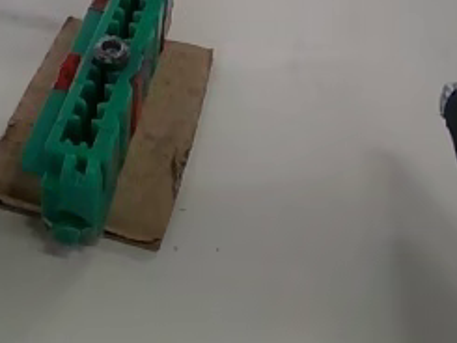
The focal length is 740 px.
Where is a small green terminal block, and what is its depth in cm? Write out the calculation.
Pixel: (77, 146)
Edge pixels: (54, 84), (139, 112)
Size in the image = √((139 - 54)² + (112 - 84)²) = 89 px
Actual size ≈ 1.3 cm
Distance = focal length · actual size / size in the image = 740 · 1.3 / 89 = 10.8 cm
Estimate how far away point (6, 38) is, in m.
0.133
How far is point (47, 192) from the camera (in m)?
0.099
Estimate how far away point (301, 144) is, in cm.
11.8
